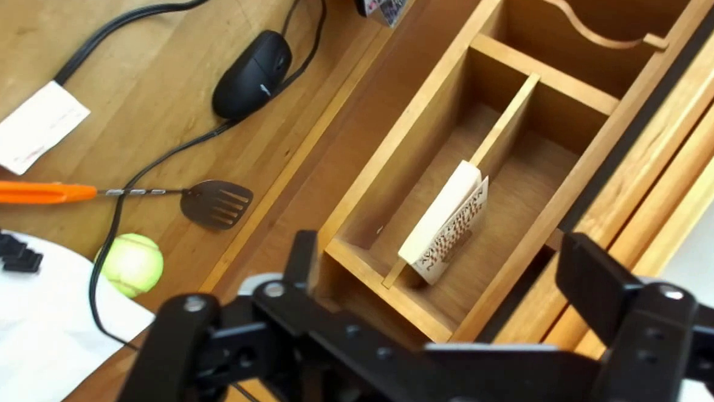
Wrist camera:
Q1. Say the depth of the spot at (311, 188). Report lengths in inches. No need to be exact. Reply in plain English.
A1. In camera coordinates, the spot at (311, 188) has a depth of 26 in.

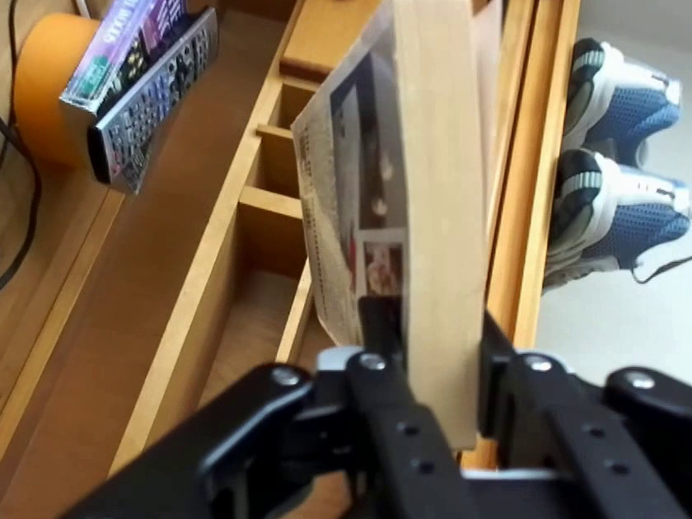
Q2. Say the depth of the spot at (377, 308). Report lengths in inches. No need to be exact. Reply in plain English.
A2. In camera coordinates, the spot at (377, 308) has a depth of 6 in.

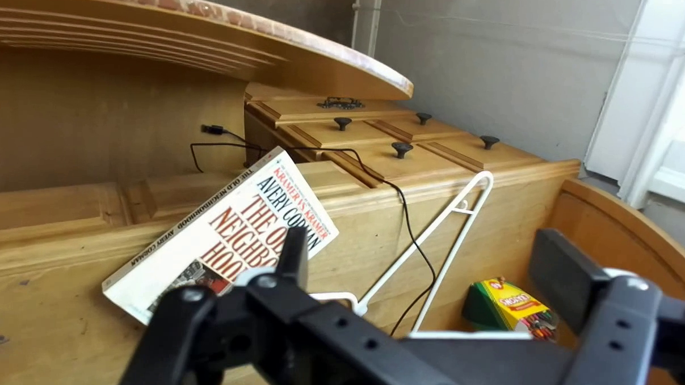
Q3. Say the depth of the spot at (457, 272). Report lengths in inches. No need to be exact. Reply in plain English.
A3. In camera coordinates, the spot at (457, 272) has a depth of 23 in.

